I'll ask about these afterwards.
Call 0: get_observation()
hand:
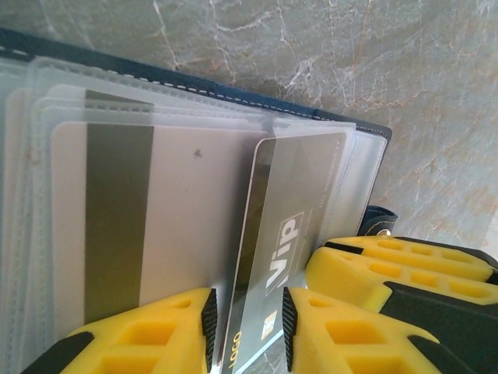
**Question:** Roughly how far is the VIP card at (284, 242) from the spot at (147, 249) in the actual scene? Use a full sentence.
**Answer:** The straight-line distance between the VIP card at (284, 242) and the spot at (147, 249) is 2.0 inches.

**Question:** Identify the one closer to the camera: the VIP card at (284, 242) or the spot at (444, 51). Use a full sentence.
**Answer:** The nearer to the camera, of the VIP card at (284, 242) and the spot at (444, 51), is the VIP card at (284, 242).

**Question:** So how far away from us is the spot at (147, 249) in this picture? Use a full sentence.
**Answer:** The z-distance from the camera to the spot at (147, 249) is 2.8 inches.

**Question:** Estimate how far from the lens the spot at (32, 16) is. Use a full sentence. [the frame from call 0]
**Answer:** The spot at (32, 16) is at a depth of 2.1 inches.

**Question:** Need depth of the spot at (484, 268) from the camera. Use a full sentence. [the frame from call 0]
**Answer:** The spot at (484, 268) has a depth from the camera of 4.5 inches.

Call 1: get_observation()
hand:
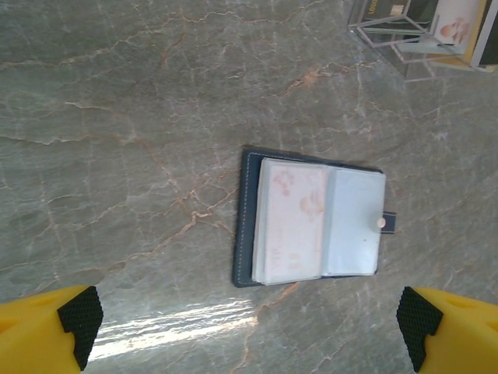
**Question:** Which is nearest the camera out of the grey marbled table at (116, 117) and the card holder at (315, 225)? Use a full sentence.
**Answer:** Between the grey marbled table at (116, 117) and the card holder at (315, 225), the one closer to the camera is the grey marbled table.

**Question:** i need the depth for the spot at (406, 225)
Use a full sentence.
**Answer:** The spot at (406, 225) appears at a camera distance of 13.1 inches.

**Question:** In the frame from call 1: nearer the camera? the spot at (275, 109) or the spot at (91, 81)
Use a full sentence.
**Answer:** Measured from the camera, the closer of the spot at (275, 109) and the spot at (91, 81) is the spot at (91, 81).

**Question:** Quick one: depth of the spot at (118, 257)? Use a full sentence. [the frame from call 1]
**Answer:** The depth at the spot at (118, 257) is 7.5 inches.

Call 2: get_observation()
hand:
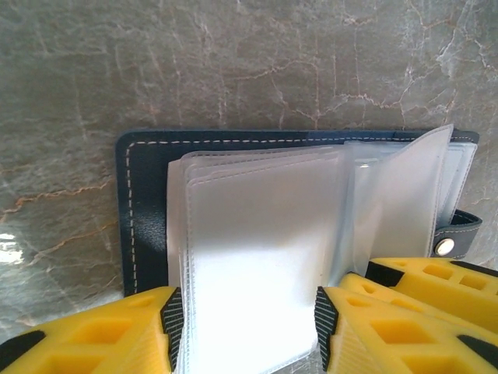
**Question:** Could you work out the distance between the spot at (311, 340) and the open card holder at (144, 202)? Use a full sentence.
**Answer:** Taking depth into account, the spot at (311, 340) and the open card holder at (144, 202) are 4.1 inches apart.

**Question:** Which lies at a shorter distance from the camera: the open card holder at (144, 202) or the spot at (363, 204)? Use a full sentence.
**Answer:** Depth-wise, of the open card holder at (144, 202) and the spot at (363, 204), the nearer is the open card holder at (144, 202).

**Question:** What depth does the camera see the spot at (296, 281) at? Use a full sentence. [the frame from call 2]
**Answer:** The spot at (296, 281) sits 4.7 inches from the camera.

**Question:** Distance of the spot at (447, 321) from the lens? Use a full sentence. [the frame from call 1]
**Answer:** The spot at (447, 321) appears at a camera distance of 2.8 inches.

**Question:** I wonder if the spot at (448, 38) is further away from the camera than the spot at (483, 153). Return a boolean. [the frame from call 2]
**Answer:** false

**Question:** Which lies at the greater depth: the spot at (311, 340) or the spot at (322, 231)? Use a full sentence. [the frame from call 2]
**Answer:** Between the spot at (311, 340) and the spot at (322, 231), the greater distance from the camera belongs to the spot at (311, 340).

